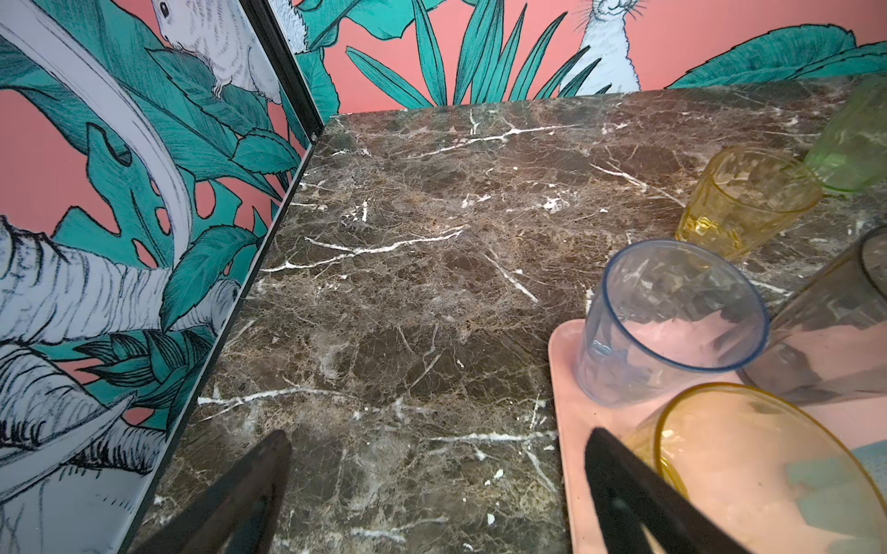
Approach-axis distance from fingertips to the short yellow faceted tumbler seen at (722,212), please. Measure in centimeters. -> 22.4 centimeters
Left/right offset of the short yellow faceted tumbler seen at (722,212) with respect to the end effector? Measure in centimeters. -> 27.9 centimeters to the right
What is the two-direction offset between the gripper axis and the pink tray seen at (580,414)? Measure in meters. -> 0.135 meters to the right, 0.150 meters down
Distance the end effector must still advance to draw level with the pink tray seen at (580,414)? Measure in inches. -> 5.3 inches
